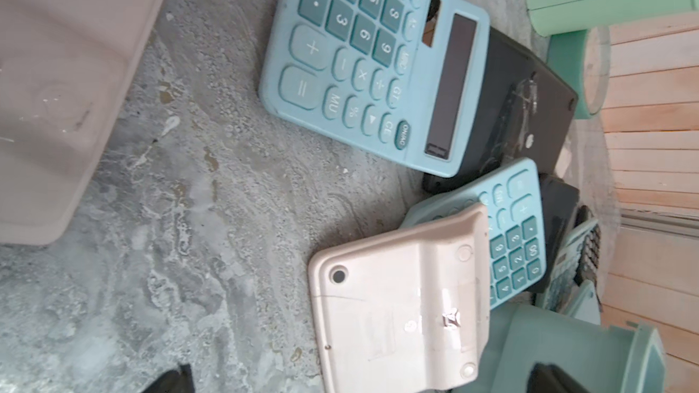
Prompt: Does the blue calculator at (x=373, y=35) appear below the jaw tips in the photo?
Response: No.

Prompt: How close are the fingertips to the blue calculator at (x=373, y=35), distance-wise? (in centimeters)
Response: 17.4 cm.

